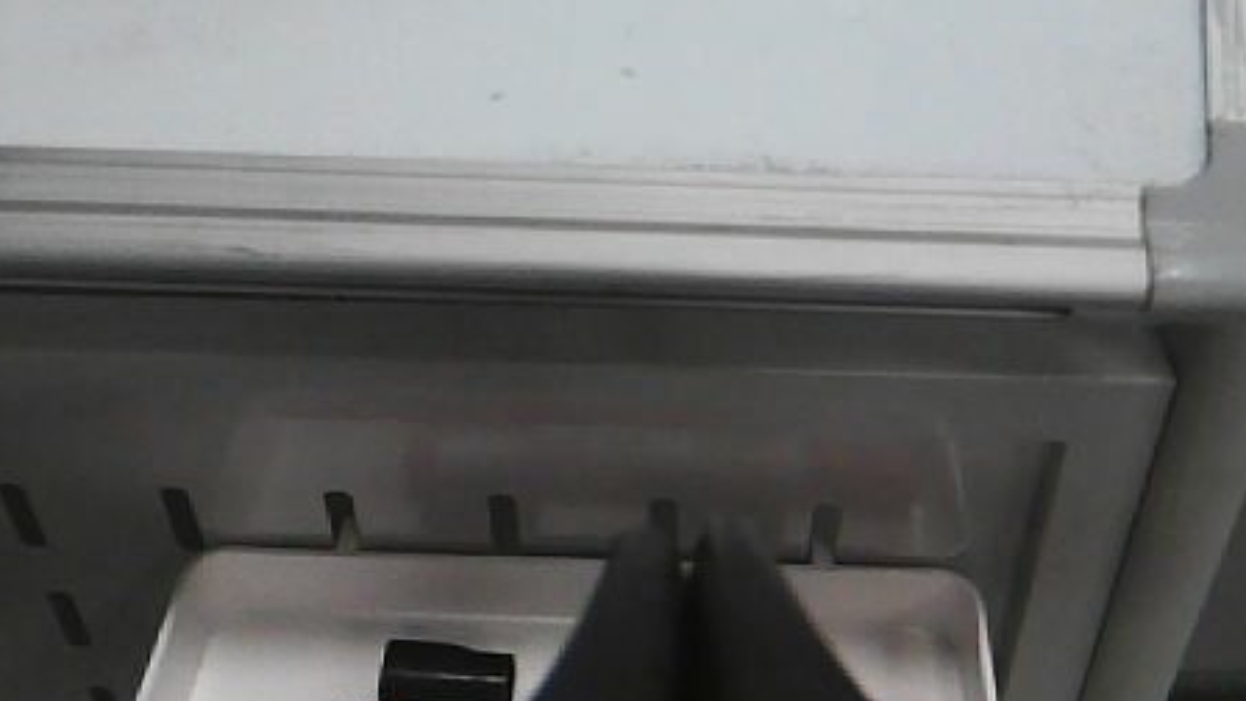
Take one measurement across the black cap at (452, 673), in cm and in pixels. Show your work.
Physical size ≈ 3.3 cm
Opposite edges: (379, 671), (513, 676)
Size in the image = √((513 − 379)² + (676 − 671)²) = 134 px
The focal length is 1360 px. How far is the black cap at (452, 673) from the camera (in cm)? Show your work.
Distance = focal length × physical size / size in the image = 1360 × 3.3 / 134 = 33.5 cm
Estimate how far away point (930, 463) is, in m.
0.324
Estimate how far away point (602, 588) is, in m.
0.101
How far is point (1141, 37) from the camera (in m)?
0.233
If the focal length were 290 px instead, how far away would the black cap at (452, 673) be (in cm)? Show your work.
Distance = focal length × physical size / size in the image = 290 × 3.3 / 134 = 7.1 cm
